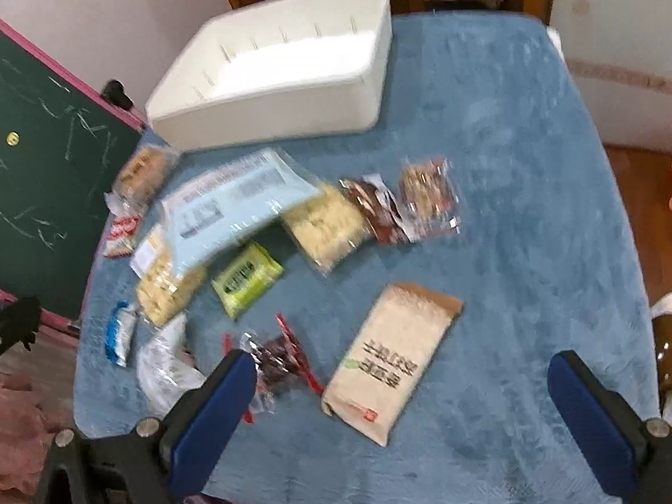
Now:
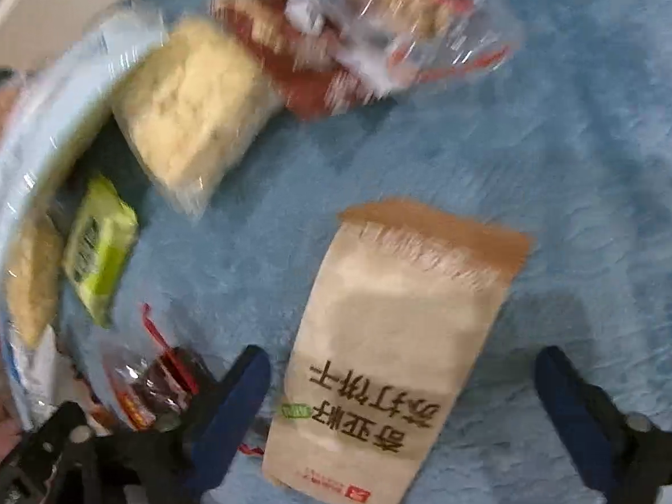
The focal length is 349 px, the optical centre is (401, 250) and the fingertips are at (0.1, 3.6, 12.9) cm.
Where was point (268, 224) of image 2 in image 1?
[352, 286]
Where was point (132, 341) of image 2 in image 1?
[254, 331]
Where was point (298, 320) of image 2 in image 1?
[360, 325]
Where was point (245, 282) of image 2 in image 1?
[335, 309]
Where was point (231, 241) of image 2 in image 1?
[332, 291]
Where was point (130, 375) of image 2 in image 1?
[251, 346]
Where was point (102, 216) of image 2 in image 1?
[258, 263]
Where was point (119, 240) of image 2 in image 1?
[265, 278]
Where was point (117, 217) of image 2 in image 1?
[269, 266]
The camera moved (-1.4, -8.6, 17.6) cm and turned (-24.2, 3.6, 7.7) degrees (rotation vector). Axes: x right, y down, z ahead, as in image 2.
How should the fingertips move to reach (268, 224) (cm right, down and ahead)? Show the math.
Match in image 1: (352, 286)
Lens distortion: small
Without the rotation = (352, 286) rotated by (24.2, -3.6, -7.7) degrees = (322, 143)
Shift in y = 143 - 224 = -81 px
Pixels from centre = 143 - 250 = -107 px
Depth = (focal length × move down - pixels from centre × move ahead) / shift = (349 × (-8.6) - (-107) × 17.6) / (-81) = (-3001.4 - (-1883.2)) / (-81) = -1118.2 / (-81) = 13.8 cm
Right of the camera ≈ -5.6 cm
Down from the camera ≈ -1.1 cm
From the fingertips = (right, down, depth) - fingertips = (-5.6, -1.1, 13.8) - (0.1, 3.6, 12.9) = (-5.7, -4.7, 0.9) cm
Between the fingers? no
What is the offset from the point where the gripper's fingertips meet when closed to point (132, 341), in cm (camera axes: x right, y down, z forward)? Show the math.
Match in image 1: (254, 331)
Lens distortion: noticeable, but triangulation still works here
Without the rotation = (254, 331) rotated by (24.2, -3.6, -7.7) degrees = (233, 203)
Shift in y = 203 - 341 = -138 px
Pixels from centre = 203 - 250 = -47 px
Depth = (focal length × move down - pixels from centre × move ahead) / shift = (349 × (-8.6) - (-47) × 17.6) / (-138) = (-3001.4 - (-827.2)) / (-138) = -2174.2 / (-138) = 15.8 cm
Right of the camera ≈ -16.1 cm
Down from the camera ≈ 5.5 cm
From the fingertips = (right, down, depth) - fingertips = (-16.1, 5.5, 15.8) - (0.1, 3.6, 12.9) = (-16.2, 1.9, 2.9) cm
Between the fingers? no
